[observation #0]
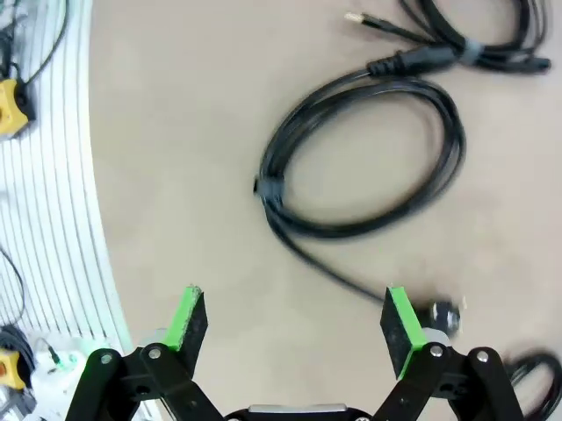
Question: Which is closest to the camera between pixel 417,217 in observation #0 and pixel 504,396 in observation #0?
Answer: pixel 504,396 in observation #0

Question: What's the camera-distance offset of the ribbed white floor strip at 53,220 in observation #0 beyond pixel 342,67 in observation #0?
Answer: 20.9 cm

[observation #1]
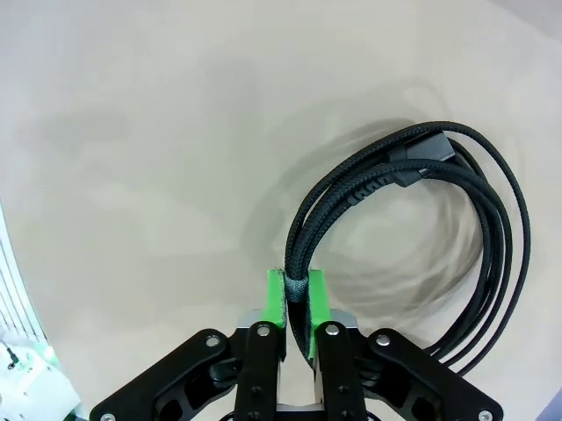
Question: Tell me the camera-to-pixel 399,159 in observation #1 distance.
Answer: 13.4 cm

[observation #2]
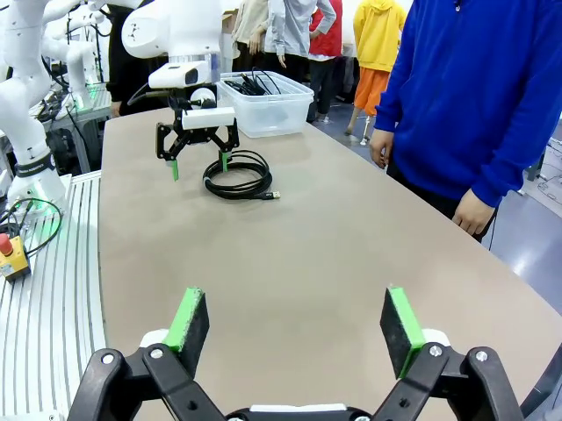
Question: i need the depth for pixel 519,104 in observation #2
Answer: 48.3 cm

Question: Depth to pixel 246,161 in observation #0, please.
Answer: 22.3 cm

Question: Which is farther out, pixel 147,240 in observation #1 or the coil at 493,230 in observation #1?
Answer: pixel 147,240 in observation #1

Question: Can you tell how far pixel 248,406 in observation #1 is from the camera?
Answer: 7.3 cm

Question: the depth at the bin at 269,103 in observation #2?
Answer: 73.9 cm

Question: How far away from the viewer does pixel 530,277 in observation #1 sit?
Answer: 17.6 cm

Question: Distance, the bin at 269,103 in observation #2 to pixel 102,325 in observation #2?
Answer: 61.6 cm

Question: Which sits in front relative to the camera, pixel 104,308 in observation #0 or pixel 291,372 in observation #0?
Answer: pixel 291,372 in observation #0

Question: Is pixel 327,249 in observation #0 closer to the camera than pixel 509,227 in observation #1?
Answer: nope

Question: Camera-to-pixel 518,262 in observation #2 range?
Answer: 176.2 cm

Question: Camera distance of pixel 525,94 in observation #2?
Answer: 45.9 cm

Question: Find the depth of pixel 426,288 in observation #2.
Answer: 41.8 cm

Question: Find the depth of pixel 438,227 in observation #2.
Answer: 53.3 cm

